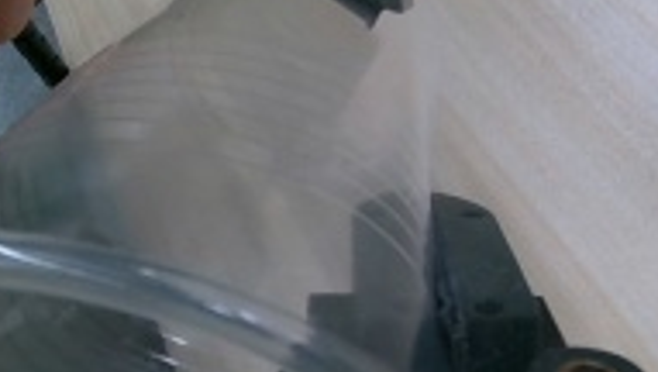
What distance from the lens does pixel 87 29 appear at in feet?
1.001

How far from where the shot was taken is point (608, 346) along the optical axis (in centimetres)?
14.8

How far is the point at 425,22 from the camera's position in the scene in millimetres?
203

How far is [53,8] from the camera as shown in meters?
0.327

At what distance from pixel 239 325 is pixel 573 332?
4.03 inches

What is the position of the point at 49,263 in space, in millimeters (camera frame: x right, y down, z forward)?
(-26, 7, 72)

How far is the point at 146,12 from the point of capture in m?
0.284

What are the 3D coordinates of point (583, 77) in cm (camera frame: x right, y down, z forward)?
(5.8, -2.5, 17.0)

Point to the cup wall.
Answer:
(191, 142)

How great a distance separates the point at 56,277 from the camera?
0.235 ft

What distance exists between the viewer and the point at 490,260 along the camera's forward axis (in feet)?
0.303

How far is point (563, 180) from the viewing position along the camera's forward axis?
6.50 inches

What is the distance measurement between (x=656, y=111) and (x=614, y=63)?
0.016 metres

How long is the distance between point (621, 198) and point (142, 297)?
0.382 feet

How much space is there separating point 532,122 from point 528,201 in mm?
20
